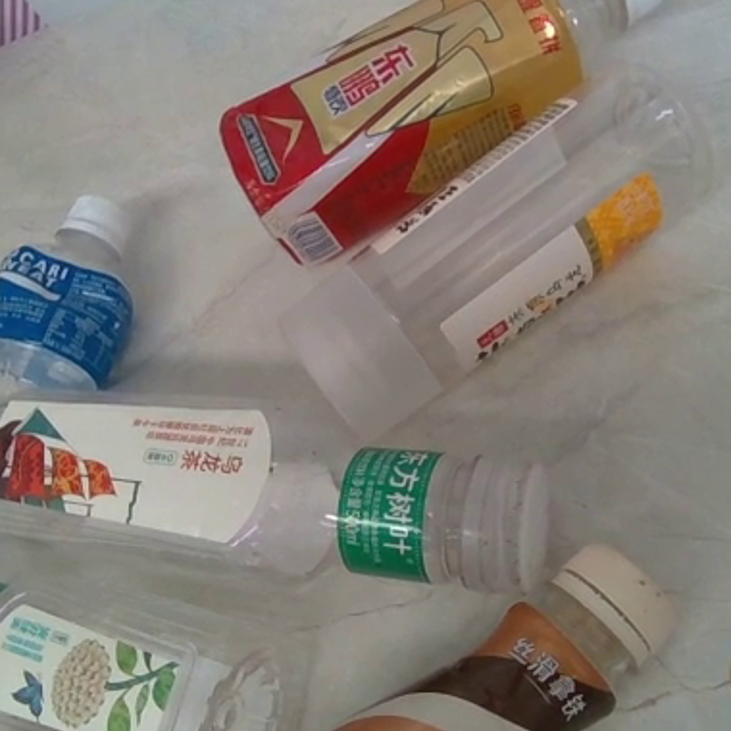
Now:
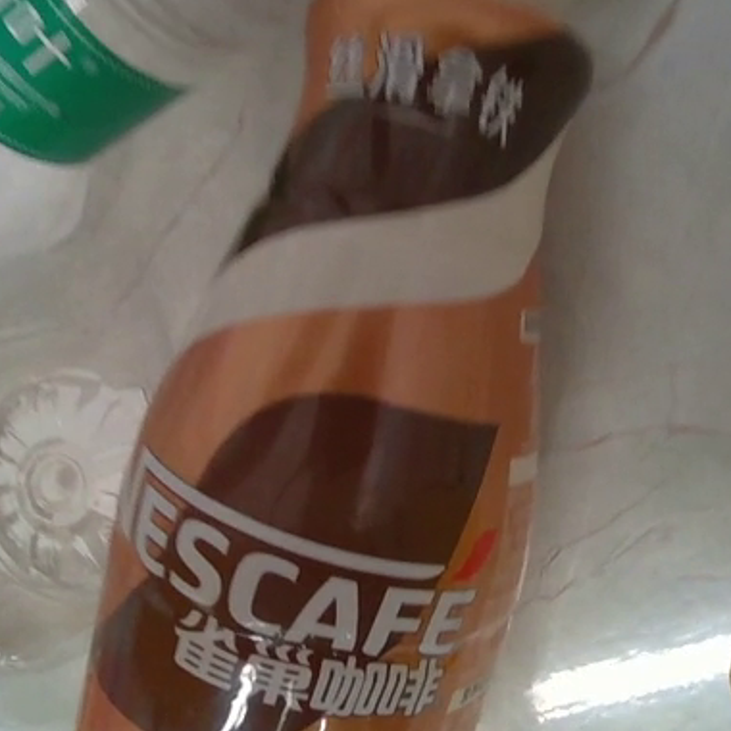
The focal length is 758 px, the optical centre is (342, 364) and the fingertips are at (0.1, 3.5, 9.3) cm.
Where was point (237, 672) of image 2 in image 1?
out of view
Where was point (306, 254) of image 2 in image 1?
[464, 711]
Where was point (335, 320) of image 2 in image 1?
out of view
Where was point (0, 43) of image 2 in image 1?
[382, 531]
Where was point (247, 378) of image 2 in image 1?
out of view
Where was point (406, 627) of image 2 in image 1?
out of view
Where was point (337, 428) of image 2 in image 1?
out of view
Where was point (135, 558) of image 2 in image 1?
out of view
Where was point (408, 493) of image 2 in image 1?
out of view
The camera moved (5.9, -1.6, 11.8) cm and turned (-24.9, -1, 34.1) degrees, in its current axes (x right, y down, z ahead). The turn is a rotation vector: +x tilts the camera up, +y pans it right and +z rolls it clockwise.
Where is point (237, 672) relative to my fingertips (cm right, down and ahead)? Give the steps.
Match in image 1: out of view, so can't triangulate
Depth ≈ 8.6 cm
Right of the camera = (x − centre x) × depth ÷ focal length = (237 − 342) × 8.6 ÷ 758 = -1.2 cm
Down from the camera = (y − centre y) × depth ÷ focal length = (672 − 364) × 8.6 ÷ 758 = 3.5 cm
From the fingertips = (right, down, depth) − fingertips = (-1.2, 3.5, 8.6) − (0.1, 3.5, 9.3) = (-1.3, 0.0, -0.7) cm
Would closing now pinch that exact spot? yes
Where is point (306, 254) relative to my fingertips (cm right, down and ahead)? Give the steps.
Match in image 1: (464, 711)
Lens distortion: small
Without the rotation = (464, 711) rotated by (24.9, 1, -34.1) degrees = (538, 258)
Disparity in x = 538 − 306 = 232 px
Pixels from centre = 538 − 342 = 196 px
Depth = (focal length × move right − pixels from centre × move ahead) ÷ disparity = (758 × 5.9 − 196 × 11.8) ÷ 232 = (4472.2 − 2312.8) ÷ 232 = 2159.4 ÷ 232 = 9.3 cm
Right of the camera = (x − centre x) × depth ÷ focal length = (306 − 342) × 9.3 ÷ 758 = -0.4 cm
Down from the camera = (y − centre y) × depth ÷ focal length = (254 − 364) × 9.3 ÷ 758 = -1.3 cm
From the fingertips = (right, down, depth) − fingertips = (-0.4, -1.3, 9.3) − (0.1, 3.5, 9.3) = (-0.5, -4.8, 0.0) cm
Would closing now pinch that exact spot? no
